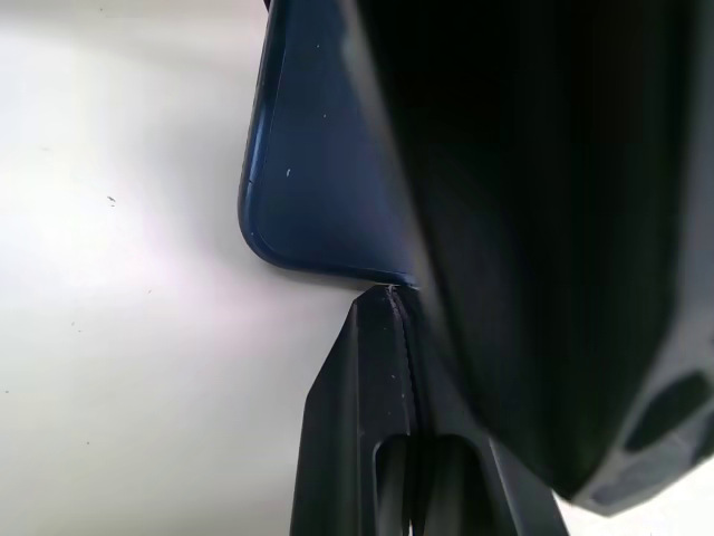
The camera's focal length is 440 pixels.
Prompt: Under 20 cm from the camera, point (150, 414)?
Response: Yes.

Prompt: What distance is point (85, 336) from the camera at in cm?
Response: 9.2 cm.

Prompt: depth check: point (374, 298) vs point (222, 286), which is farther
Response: Point (222, 286).

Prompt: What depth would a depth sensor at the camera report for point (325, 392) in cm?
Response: 6.5 cm.

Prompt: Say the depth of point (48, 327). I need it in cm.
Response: 9.0 cm.

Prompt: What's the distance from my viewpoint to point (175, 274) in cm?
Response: 10.2 cm.

